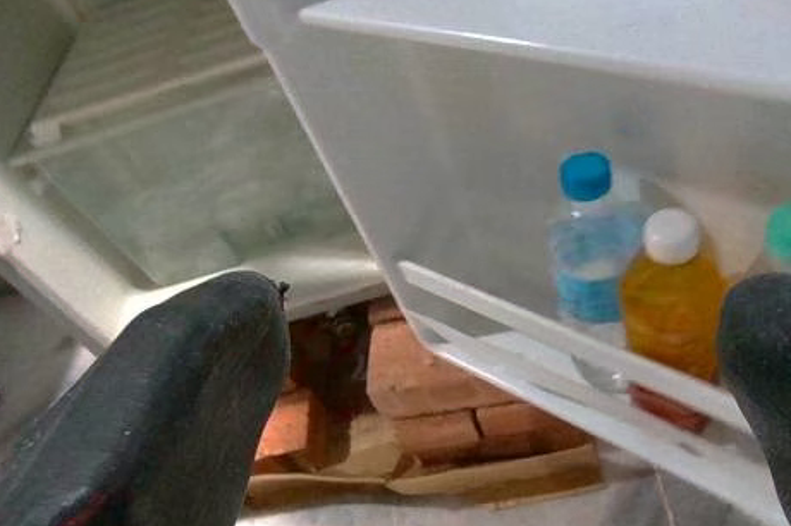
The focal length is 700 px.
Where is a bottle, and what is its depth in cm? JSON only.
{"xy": [592, 234], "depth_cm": 43.8}
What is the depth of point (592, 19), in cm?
29.6
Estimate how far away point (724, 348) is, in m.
0.100
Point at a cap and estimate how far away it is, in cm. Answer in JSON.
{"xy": [673, 234], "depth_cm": 39.5}
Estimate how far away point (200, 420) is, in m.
0.071
